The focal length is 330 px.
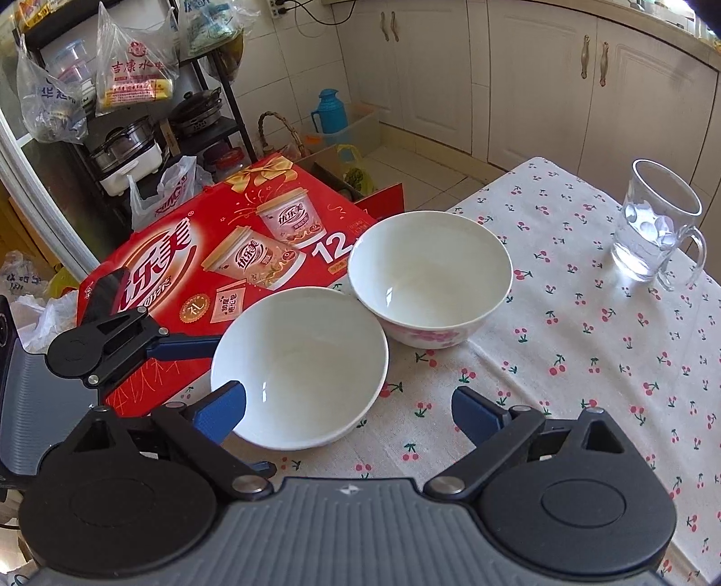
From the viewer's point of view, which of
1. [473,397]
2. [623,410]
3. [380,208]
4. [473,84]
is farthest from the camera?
[473,84]

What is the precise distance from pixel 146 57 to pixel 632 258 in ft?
3.88

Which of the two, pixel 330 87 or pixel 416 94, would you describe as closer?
pixel 416 94

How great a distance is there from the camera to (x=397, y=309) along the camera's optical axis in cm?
26.2

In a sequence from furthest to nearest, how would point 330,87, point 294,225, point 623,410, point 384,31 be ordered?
point 330,87 → point 384,31 → point 294,225 → point 623,410

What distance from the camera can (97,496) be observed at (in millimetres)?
40

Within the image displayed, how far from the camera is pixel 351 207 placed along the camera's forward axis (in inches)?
15.54

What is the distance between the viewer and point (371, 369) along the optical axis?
19.6 cm

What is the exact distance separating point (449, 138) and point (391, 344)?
130.6 cm

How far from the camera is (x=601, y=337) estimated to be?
8.39 inches

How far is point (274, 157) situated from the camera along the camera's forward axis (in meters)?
0.52

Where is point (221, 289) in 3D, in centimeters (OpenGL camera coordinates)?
(-14.0, 2.2, -35.3)

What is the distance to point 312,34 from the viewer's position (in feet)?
3.87

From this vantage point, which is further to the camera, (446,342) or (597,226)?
(597,226)

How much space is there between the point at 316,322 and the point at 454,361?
0.329ft

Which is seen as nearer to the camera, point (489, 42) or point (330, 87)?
point (489, 42)

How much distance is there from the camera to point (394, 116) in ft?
4.63

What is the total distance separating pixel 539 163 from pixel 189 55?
3.320 ft

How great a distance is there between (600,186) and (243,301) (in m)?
1.09

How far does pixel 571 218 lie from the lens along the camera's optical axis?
293 millimetres

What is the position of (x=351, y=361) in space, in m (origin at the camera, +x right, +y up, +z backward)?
(0.002, -0.033, -0.216)

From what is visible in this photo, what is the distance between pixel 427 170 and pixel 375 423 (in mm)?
1388

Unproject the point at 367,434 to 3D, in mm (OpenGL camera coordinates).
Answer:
(13, -82, -209)
